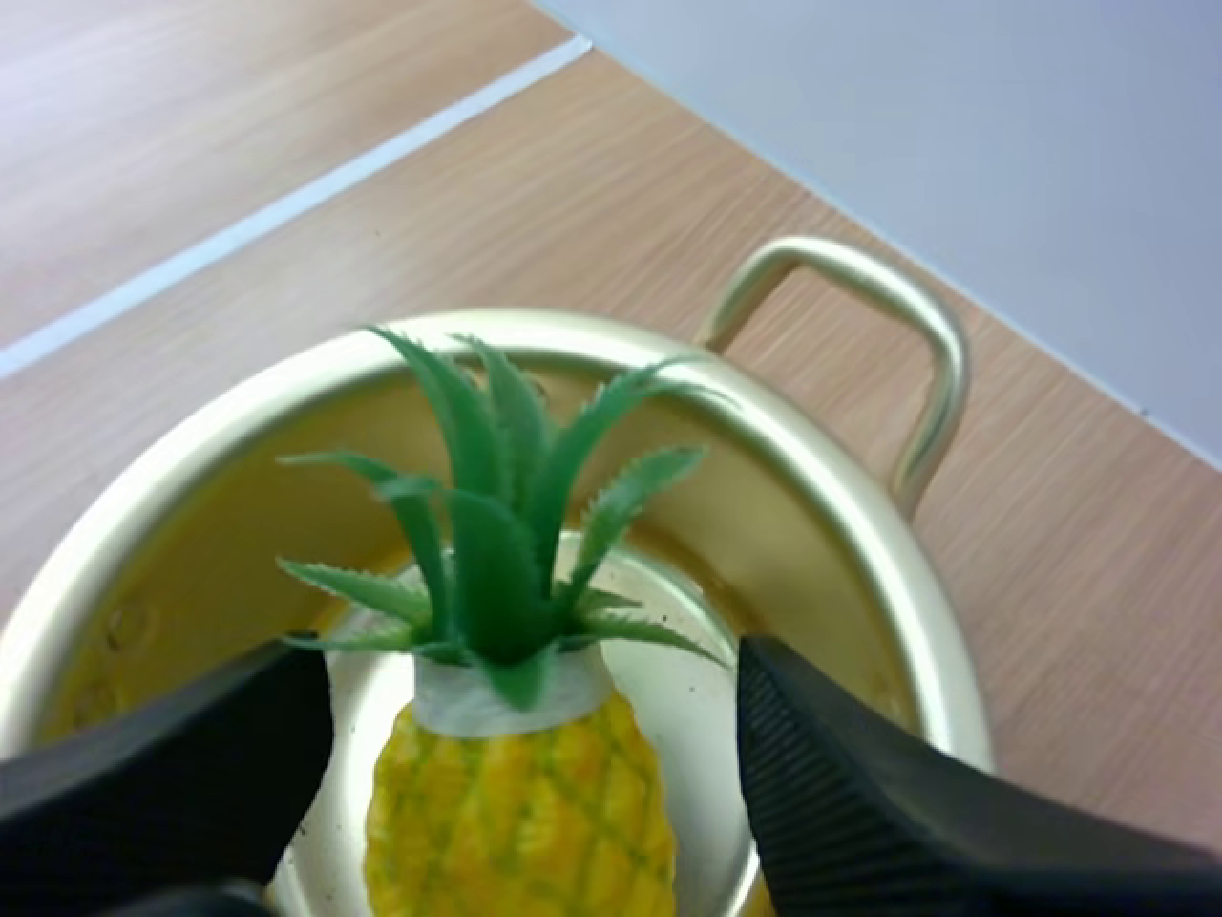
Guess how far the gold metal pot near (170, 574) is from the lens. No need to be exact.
around 0.15 meters
